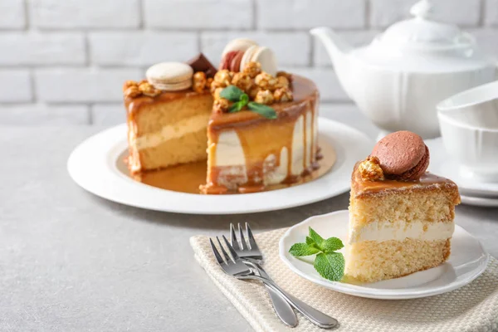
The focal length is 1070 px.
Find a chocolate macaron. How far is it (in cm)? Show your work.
Location: (402, 155)
Edges: (375, 145), (428, 165)
Size in the image = √((428 − 375)² + (165 − 145)²) = 57 px
Actual size ≈ 4.3 cm
Distance from the camera = focal length × actual size ÷ size in the image = 1070 × 4.3 ÷ 57 = 80.7 cm
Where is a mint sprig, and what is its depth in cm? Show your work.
Location: (324, 255)
Edges: (300, 242), (344, 271)
Size in the image = √((344 − 300)² + (271 − 242)²) = 53 px
Actual size ≈ 3.9 cm
Distance from the camera = focal length × actual size ÷ size in the image = 1070 × 3.9 ÷ 53 = 78.7 cm
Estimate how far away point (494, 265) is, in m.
0.82
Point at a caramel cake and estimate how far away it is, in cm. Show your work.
Location: (225, 122)
Edges: (129, 115), (316, 127)
Size in the image = √((316 − 129)² + (127 − 115)²) = 187 px
Actual size ≈ 19.2 cm
Distance from the camera = focal length × actual size ÷ size in the image = 1070 × 19.2 ÷ 187 = 109.9 cm
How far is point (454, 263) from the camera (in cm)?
81.6
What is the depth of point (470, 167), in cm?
96.0
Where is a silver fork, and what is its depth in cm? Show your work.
Location: (249, 274)
Edges: (209, 241), (332, 327)
Size in the image = √((332 − 209)² + (327 − 241)²) = 150 px
Actual size ≈ 11.4 cm
Distance from the camera = focal length × actual size ÷ size in the image = 1070 × 11.4 ÷ 150 = 81.3 cm
